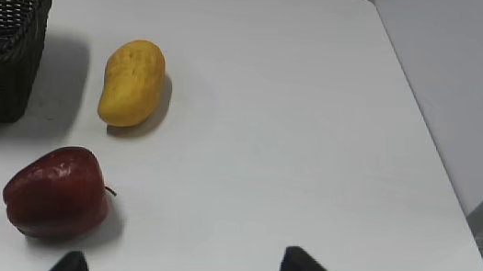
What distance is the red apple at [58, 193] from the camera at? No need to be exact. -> 338 millimetres
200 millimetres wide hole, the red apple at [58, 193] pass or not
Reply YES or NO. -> YES
